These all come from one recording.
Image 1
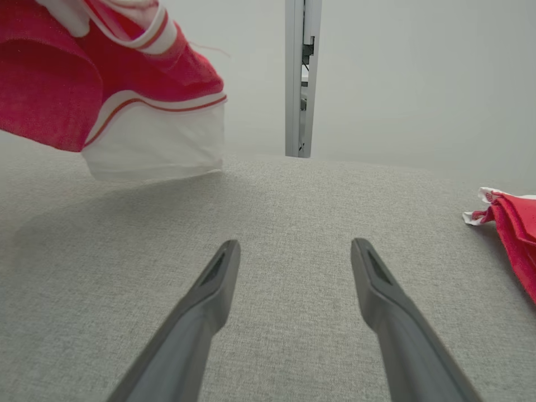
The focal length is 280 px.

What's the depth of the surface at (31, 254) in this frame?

212 mm or so.

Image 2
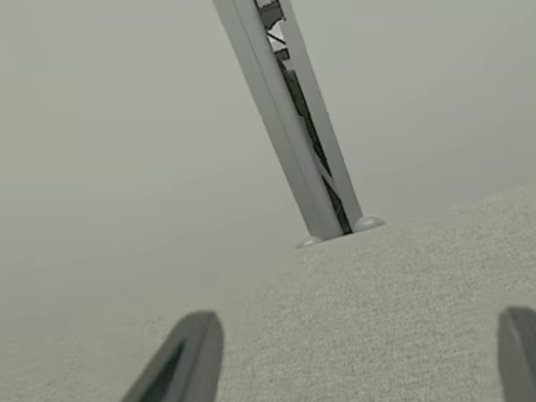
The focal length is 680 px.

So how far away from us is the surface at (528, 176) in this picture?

About 565 mm from the camera.

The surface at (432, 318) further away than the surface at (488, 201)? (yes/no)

no

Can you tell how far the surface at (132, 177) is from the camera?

I'd say 620 mm.

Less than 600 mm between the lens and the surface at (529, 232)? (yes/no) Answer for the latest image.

yes

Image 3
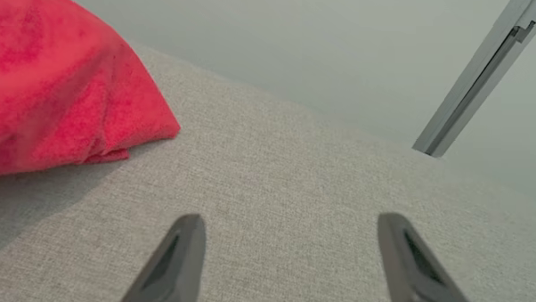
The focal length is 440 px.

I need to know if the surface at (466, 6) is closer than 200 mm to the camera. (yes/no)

no

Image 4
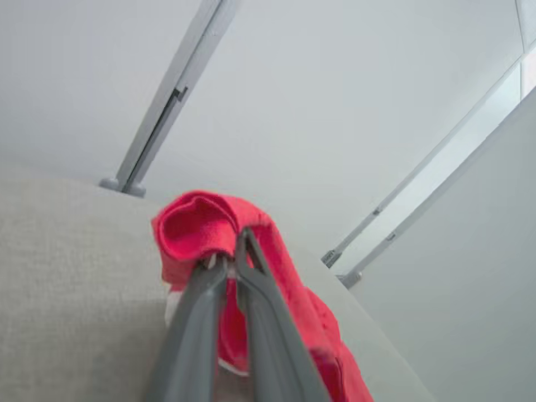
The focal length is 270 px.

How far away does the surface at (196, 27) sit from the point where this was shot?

It's 421 mm away.

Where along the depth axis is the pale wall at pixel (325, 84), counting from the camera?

That's 602 mm.

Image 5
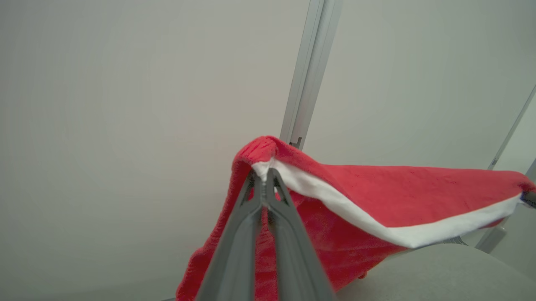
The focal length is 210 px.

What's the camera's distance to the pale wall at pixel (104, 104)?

The pale wall at pixel (104, 104) sits about 181 mm away.

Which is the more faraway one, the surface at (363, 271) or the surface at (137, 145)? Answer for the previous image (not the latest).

The surface at (363, 271), it's more distant.

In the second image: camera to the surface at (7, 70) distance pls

Maybe 599 mm.

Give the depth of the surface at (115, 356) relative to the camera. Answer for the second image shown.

It's 371 mm away.

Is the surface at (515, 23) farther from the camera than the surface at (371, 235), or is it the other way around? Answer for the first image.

The surface at (515, 23).

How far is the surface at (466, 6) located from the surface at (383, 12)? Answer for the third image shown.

101 mm or so.

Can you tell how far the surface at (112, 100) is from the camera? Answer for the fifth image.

The surface at (112, 100) sits about 184 mm away.

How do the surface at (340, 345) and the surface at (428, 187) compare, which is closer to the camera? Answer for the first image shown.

The closer one is the surface at (340, 345).

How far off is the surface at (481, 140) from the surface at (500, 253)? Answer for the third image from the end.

Around 343 mm, point to point.

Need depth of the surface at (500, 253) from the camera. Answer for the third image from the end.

Somewhere near 315 mm.

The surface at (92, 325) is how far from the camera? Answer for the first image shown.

I'd estimate 166 mm.

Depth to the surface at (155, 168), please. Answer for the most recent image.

Estimated at 218 mm.

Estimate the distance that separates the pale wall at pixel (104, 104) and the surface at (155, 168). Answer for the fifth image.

Approximately 77 mm.

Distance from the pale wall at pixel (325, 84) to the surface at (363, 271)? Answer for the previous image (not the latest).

Somewhere around 707 mm.

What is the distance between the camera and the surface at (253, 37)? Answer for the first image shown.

Depth: 468 mm.

